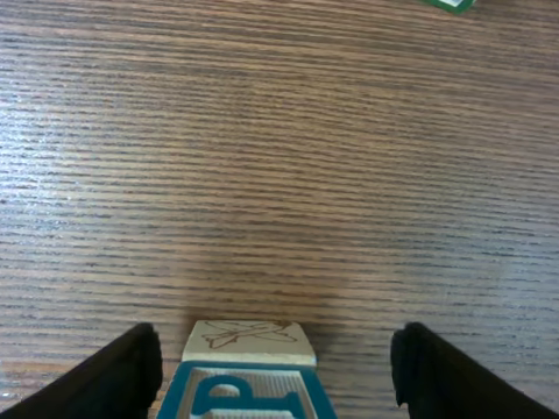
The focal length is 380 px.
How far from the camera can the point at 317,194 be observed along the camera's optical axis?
0.116 meters

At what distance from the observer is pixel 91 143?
0.110 m

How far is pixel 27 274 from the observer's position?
108 mm

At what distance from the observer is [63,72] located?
0.361 ft

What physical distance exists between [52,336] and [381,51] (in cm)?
13.0

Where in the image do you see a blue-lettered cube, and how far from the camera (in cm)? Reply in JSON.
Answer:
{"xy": [247, 391], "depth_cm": 7.8}

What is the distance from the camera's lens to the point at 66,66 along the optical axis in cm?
11.0

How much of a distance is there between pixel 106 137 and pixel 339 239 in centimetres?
7.5

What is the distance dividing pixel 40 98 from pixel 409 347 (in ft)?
0.401

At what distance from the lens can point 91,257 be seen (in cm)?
11.0

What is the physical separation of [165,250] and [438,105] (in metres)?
0.096

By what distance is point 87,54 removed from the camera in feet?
0.363

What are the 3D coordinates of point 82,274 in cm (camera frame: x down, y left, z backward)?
(1.9, 5.7, -11.0)

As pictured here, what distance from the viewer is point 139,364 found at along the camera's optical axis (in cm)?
8.3

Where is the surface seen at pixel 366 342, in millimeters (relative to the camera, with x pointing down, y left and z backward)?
(41, -27, -116)
